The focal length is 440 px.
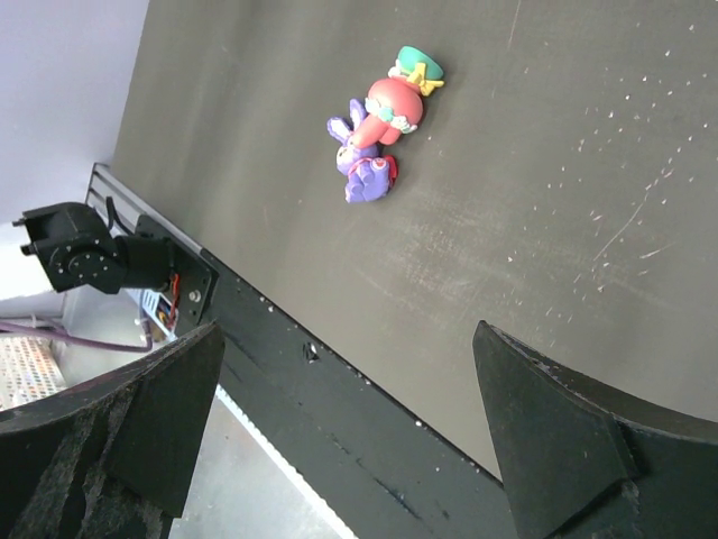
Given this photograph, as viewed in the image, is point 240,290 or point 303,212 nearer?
point 303,212

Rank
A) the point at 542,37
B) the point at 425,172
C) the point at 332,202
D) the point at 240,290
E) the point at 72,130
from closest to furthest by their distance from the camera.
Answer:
the point at 542,37, the point at 425,172, the point at 332,202, the point at 240,290, the point at 72,130

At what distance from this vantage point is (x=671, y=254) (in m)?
0.23

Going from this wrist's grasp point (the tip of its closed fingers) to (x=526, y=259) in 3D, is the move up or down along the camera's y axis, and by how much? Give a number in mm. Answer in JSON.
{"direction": "up", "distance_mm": 29}

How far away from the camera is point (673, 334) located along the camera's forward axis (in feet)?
0.76

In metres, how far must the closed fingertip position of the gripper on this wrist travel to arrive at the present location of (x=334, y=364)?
0.24

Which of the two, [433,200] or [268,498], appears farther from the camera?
[268,498]

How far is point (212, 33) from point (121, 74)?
24.8 cm

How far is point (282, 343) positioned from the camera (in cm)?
42.0

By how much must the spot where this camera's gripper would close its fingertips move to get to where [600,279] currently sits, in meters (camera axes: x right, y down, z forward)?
(0.145, -0.017, 0.106)

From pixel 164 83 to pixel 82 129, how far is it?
197 mm

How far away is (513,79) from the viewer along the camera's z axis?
29.3 cm

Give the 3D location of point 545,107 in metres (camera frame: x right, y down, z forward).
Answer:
(0.119, -0.106, 0.278)

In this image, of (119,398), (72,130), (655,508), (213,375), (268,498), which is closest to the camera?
(655,508)

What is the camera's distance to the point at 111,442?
0.263ft

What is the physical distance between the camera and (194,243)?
0.53m

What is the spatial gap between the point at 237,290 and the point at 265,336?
66mm

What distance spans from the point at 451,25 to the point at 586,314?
22.7cm

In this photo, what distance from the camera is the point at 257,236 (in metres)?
0.45

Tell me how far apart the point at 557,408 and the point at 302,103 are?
0.39m

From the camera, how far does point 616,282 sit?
9.84 inches

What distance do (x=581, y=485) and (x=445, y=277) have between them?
241mm

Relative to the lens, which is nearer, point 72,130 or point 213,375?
point 213,375

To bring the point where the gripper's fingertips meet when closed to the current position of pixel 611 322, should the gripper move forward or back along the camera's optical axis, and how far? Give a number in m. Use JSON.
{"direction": "forward", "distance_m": 0.102}

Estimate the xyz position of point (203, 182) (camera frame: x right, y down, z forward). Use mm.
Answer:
(-185, -108, 521)

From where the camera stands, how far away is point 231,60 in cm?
49.5

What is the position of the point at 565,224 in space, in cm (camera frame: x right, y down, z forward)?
(12.7, -3.0, 26.8)
